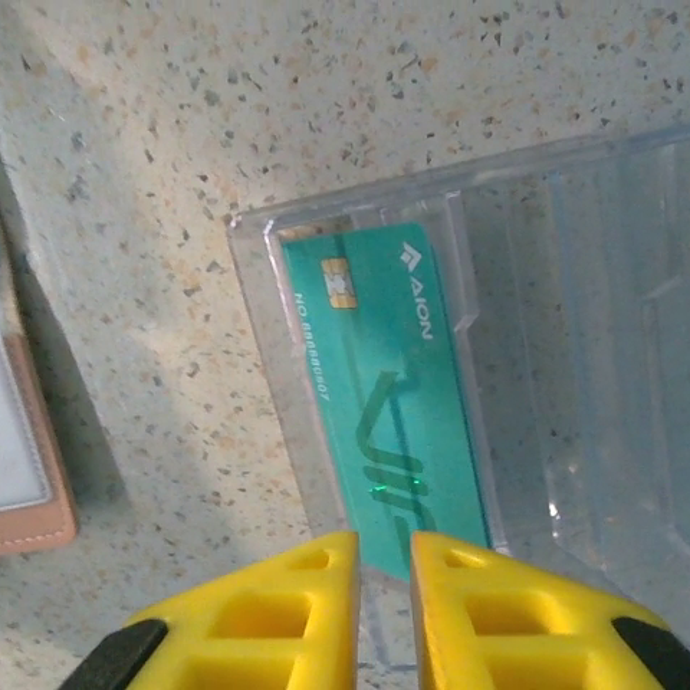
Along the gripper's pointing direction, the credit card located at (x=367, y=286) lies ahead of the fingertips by 4 cm.
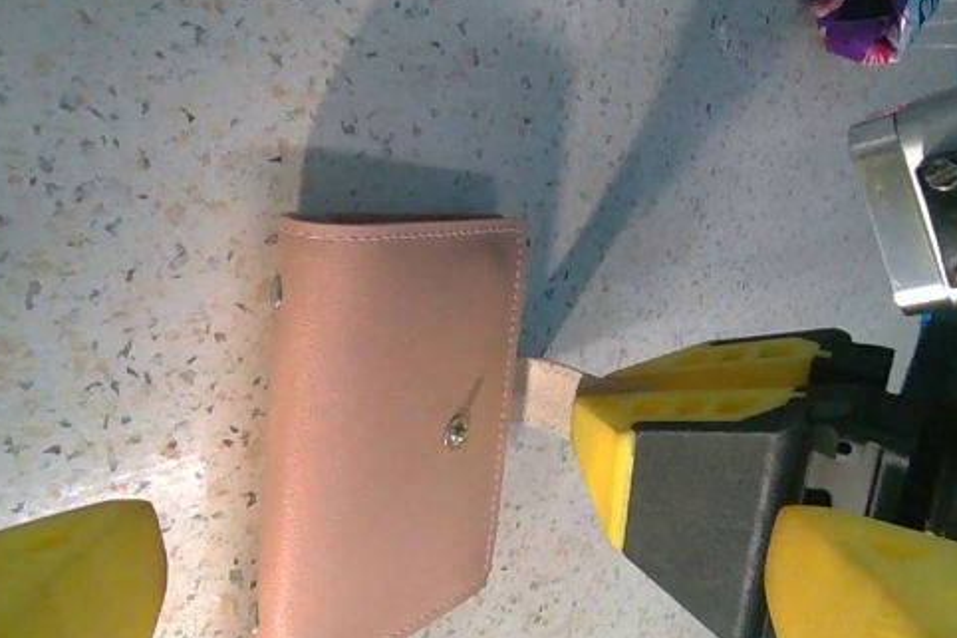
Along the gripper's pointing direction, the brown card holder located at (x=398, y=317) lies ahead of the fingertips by 8 cm.
